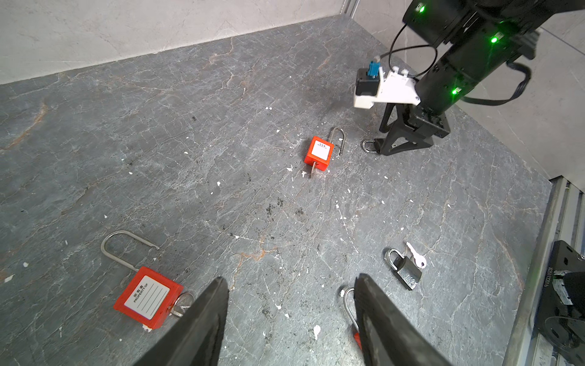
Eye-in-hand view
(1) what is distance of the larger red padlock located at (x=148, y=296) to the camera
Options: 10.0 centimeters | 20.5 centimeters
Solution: 20.5 centimeters
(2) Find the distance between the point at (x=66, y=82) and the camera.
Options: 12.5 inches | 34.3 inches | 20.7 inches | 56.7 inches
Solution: 12.5 inches
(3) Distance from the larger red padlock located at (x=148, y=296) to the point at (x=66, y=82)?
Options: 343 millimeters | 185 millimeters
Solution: 343 millimeters
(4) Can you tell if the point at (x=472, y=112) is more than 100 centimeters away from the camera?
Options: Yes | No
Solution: No
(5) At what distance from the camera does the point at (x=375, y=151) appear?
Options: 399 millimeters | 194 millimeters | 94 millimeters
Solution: 399 millimeters
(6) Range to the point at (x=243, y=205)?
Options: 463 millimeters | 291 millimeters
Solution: 291 millimeters
